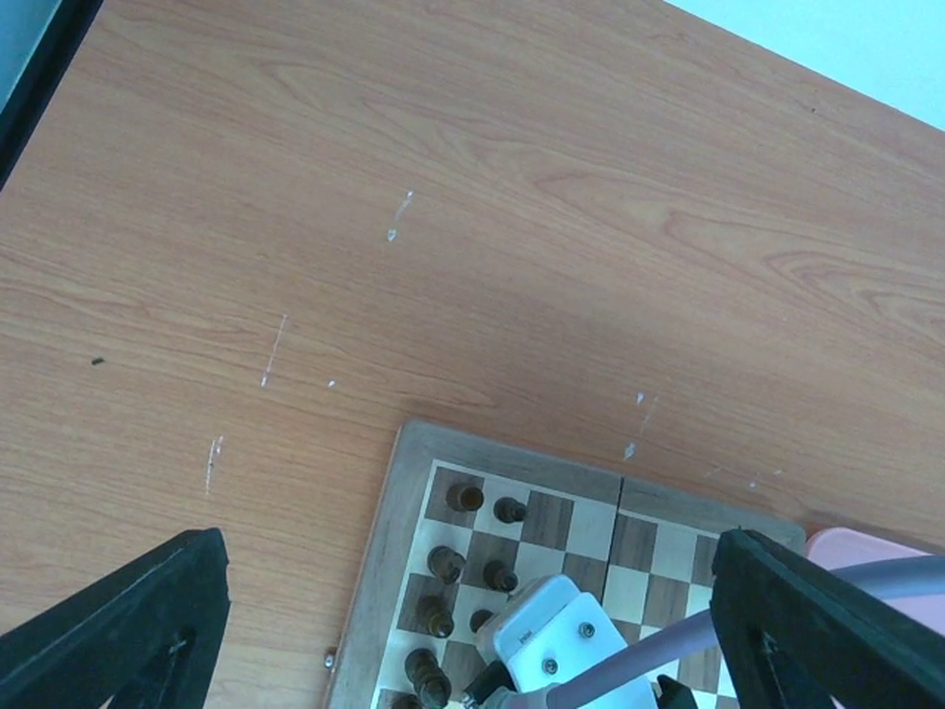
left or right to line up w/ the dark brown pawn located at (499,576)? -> right
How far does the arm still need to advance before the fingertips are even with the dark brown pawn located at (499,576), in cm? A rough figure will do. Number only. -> 16
